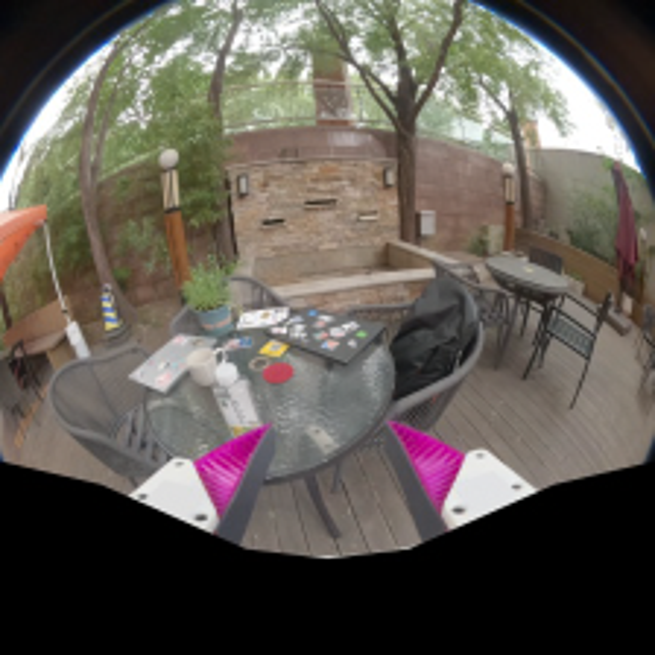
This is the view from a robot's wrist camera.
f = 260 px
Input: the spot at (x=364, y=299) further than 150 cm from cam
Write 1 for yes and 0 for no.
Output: 1
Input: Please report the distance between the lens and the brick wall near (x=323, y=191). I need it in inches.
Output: 131.1 in, roughly.
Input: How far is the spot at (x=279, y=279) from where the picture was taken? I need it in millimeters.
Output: Close to 3711 mm.
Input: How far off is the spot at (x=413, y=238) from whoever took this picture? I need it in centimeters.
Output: Roughly 389.0 cm from the viewpoint.
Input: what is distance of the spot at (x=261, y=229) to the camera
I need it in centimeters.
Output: Roughly 338.6 cm.
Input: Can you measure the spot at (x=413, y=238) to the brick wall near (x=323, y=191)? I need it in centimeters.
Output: Estimated: 166.0 cm.
